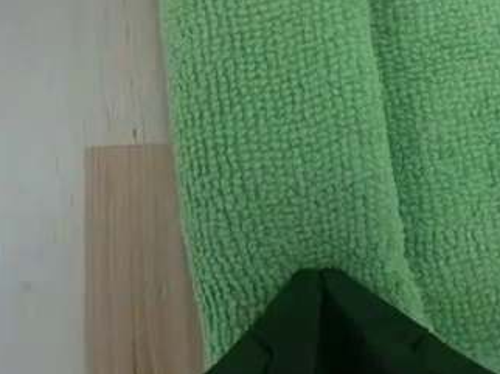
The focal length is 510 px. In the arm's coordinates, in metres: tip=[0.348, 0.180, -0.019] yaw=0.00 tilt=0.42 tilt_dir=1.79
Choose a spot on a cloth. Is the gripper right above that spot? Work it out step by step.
Cloth: at (298, 193)
Spot straight below the gripper: (317, 288)
Gap right in the image ~ -0.004 m
Gap up in the image ~ 0.020 m
Image right, in the arm's axes = (cos(yaw), sin(yaw)) = (cos(0.00), sin(0.00)) = (1.000, 0.000)
Image up, in the arm's axes = (-sin(yaw), cos(yaw)) = (0.000, 1.000)
Move = gap right * image right + gap up * image up = -0.004 * (1.000, 0.000) + 0.020 * (0.000, 1.000) = (-0.004, 0.020) m
Goal = tip + move = (0.348, 0.180) + (-0.004, 0.020) = (0.344, 0.200) m
Distance to move = sqrt((-0.004)**2 + 0.020**2) = 0.02040 m
Lined up (within 0.02 m)? 0.02040 >= 0.02, so no
